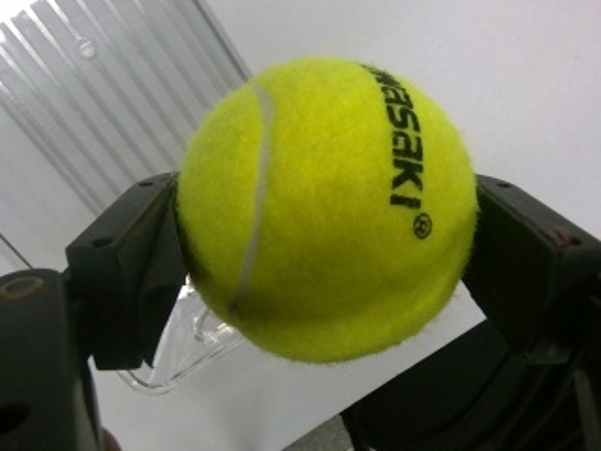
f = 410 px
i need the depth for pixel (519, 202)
Approximately 7.2 cm
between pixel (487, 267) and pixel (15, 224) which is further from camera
Pixel (15, 224)
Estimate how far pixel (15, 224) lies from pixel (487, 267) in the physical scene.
Approximately 21.1 cm
